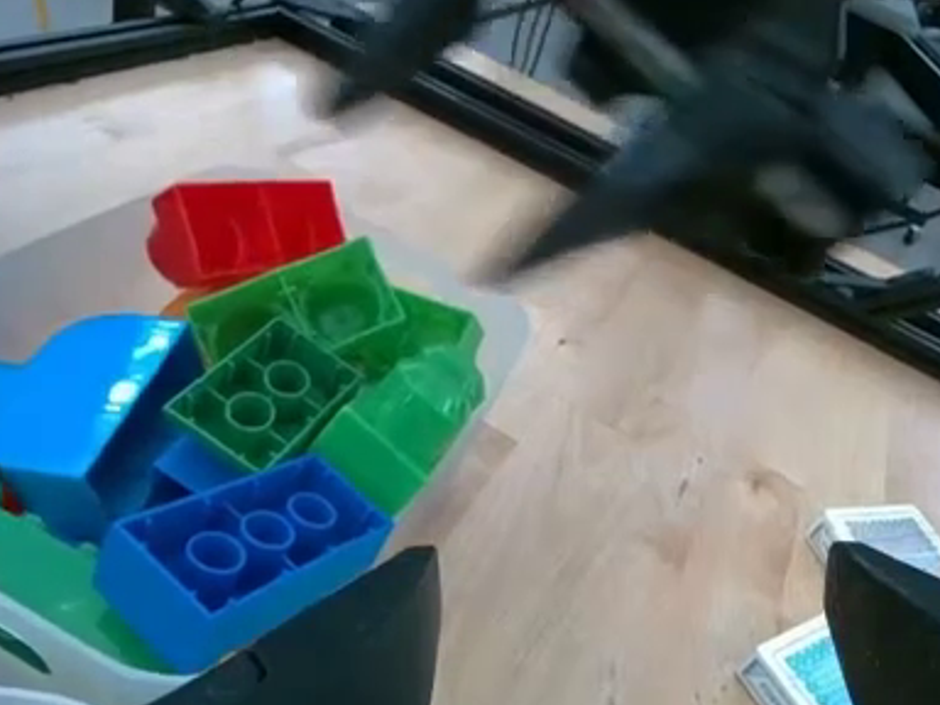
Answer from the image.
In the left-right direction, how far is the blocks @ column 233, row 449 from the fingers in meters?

I need to move sideways to line up with the blocks @ column 233, row 449, and the move is 0.097 m left.

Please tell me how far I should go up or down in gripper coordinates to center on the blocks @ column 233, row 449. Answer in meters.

The up/down move of the end effector in its own frame that lines it up with the blocks @ column 233, row 449 is 0.022 m down.

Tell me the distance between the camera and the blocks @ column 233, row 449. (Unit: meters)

The distance between the camera and the blocks @ column 233, row 449 comes out to 0.213 m.

